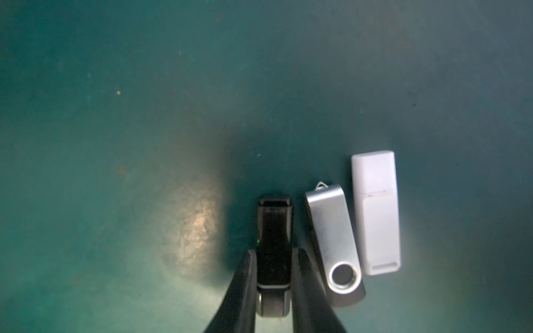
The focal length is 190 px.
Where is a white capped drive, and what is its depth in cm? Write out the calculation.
Location: (376, 213)
Edges: (372, 152), (381, 274)
Span in the image = √((381 − 372)² + (274 − 152)²) = 122 px
Physical span ≈ 5.5 cm
Depth = focal length × physical span / span in the image = 190 × 5.5 / 122 = 8.6 cm
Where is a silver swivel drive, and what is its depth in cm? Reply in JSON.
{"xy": [331, 230], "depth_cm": 8.6}
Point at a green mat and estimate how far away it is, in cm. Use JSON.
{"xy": [115, 144], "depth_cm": 8.6}
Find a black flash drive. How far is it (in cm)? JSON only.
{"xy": [274, 228], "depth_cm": 8.4}
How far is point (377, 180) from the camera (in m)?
0.087
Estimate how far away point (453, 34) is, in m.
0.088
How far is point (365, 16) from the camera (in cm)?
8.5
